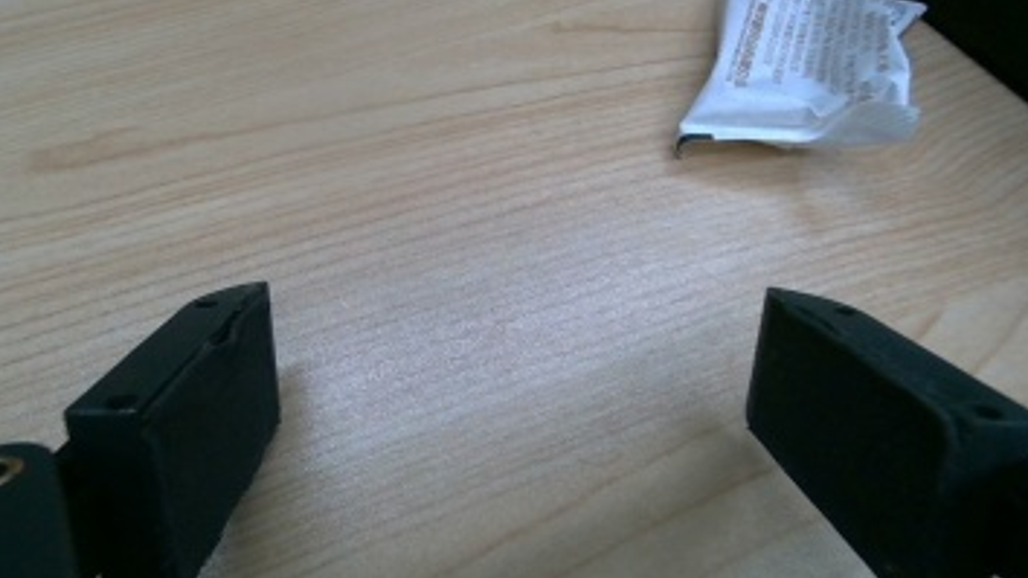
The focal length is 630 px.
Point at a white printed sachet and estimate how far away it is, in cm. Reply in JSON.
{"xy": [805, 88], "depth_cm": 12.9}
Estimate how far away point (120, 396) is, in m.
0.060
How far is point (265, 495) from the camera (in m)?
0.095
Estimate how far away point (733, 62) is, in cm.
13.3
